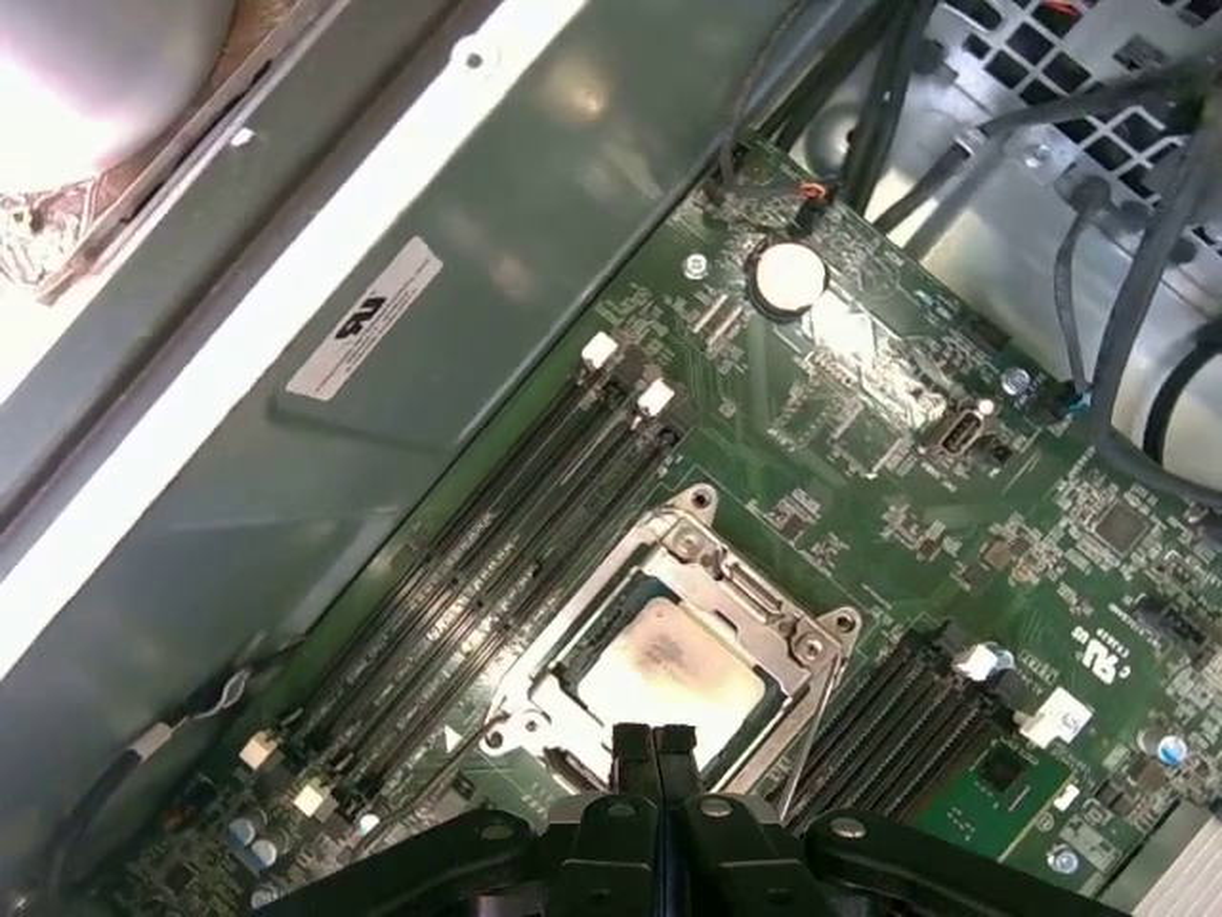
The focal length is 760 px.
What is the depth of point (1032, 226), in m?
0.239
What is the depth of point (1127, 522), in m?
0.222
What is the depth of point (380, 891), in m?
0.092
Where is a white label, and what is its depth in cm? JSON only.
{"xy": [367, 323], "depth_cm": 11.8}
